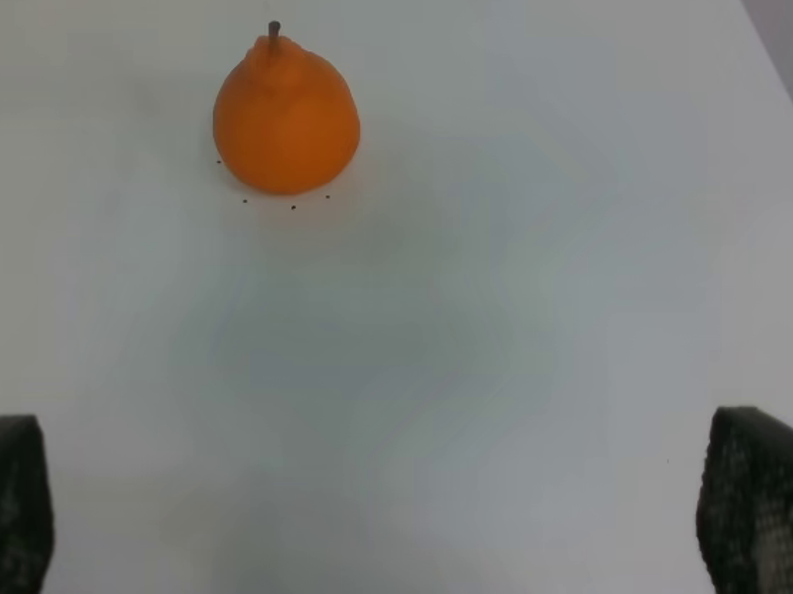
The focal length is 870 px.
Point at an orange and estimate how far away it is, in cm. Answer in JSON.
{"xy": [286, 119], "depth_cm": 46.1}
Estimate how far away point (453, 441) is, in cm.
39.5
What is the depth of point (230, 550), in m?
0.365
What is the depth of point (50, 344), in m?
0.437
